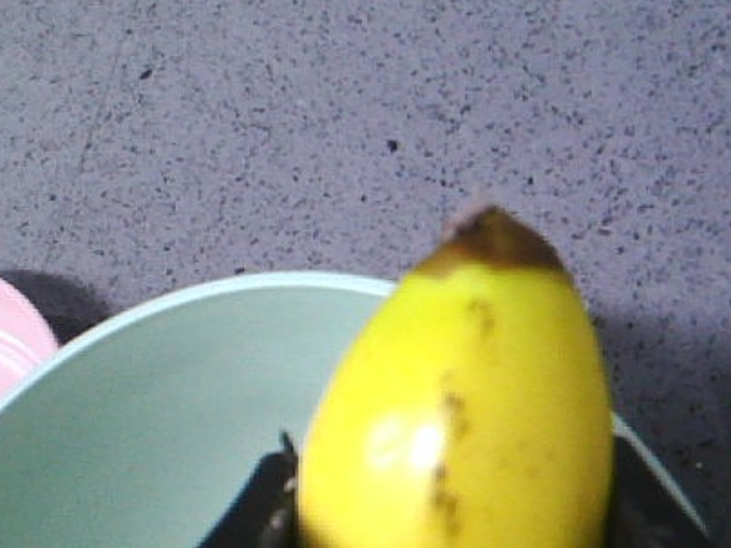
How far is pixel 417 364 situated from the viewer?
92 mm

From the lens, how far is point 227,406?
0.752ft

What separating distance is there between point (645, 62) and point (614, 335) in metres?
0.096

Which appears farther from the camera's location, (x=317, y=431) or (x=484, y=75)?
(x=484, y=75)

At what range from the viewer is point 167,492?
24.2 cm

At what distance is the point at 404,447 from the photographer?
8.8 centimetres

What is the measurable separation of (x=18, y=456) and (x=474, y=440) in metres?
0.165

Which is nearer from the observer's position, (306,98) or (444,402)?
(444,402)

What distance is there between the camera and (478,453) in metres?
0.086

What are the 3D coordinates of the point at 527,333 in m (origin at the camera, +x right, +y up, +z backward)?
(0.017, -0.006, -0.093)

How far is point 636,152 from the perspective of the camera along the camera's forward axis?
0.277m

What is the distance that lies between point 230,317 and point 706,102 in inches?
6.59

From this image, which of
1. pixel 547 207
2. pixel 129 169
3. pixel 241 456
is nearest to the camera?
pixel 241 456

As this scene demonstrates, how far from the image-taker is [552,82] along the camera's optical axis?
11.85 inches

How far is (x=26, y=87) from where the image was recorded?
1.358 feet

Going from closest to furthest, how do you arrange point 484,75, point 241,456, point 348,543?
point 348,543 < point 241,456 < point 484,75

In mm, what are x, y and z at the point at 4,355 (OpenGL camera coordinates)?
(-134, -30, -339)

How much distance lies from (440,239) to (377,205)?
29mm

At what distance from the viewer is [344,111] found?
13.09 inches

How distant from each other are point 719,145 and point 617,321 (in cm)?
6.4

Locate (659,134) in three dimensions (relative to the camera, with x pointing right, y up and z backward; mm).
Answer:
(93, 44, -276)

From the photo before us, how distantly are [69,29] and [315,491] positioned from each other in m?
0.377

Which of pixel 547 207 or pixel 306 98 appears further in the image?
pixel 306 98
